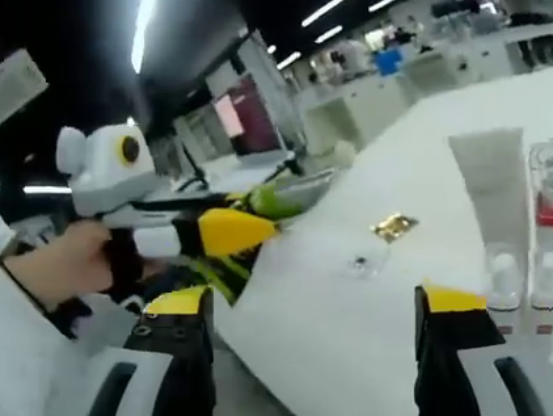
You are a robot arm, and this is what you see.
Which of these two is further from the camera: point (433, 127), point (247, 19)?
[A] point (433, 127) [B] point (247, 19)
[A] point (433, 127)
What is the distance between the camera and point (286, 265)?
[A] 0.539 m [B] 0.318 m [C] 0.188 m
[A] 0.539 m
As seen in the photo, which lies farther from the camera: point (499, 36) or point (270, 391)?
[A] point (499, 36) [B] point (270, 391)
[A] point (499, 36)
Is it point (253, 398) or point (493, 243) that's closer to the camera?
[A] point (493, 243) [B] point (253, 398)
[A] point (493, 243)
